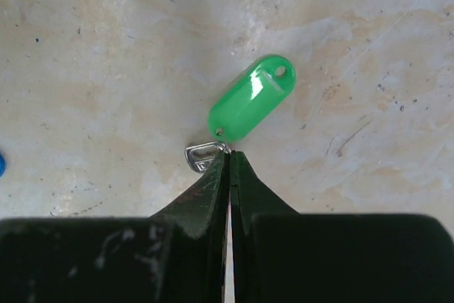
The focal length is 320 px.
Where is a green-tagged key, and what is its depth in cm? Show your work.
Position in the image: (266, 82)
Opposite edges: (213, 134), (289, 61)
Apparent size = √((289 − 213)² + (134 − 61)²) = 105 px
Real size ≈ 5.0 cm
Distance = focal length × real size ÷ apparent size = 320 × 5.0 ÷ 105 = 15.2 cm
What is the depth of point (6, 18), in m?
0.12
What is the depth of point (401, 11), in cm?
14.4
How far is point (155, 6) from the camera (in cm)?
12.7
